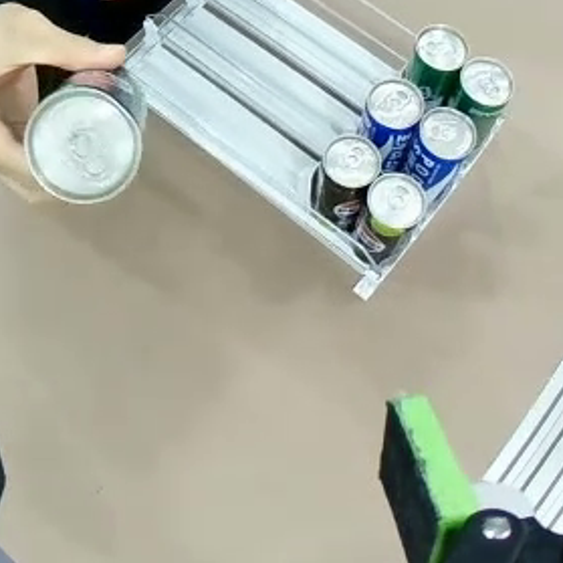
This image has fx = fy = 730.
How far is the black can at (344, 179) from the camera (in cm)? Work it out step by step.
True span ≈ 4.4 cm
Opposite edges: (319, 168), (365, 189)
Span in pixels = √((365 - 319)² + (189 - 168)²) = 51 px
Depth = focal length × true span / span in pixels = 730 × 4.4 / 51 = 63.0 cm
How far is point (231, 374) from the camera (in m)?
0.681
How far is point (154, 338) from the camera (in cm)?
69.9
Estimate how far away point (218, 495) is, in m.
0.638
